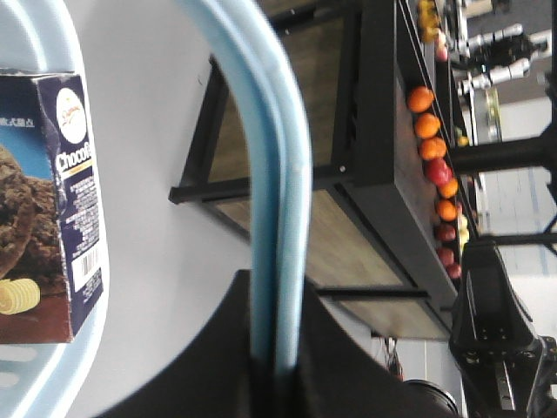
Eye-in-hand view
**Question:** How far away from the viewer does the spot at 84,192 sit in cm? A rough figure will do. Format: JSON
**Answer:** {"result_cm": 20}

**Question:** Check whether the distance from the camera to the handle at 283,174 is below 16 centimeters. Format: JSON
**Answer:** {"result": true}

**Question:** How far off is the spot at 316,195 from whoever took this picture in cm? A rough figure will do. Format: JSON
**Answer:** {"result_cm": 127}

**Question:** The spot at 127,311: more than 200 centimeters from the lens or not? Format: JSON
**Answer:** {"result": false}

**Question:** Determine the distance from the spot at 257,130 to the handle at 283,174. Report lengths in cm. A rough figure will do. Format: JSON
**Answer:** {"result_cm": 1}

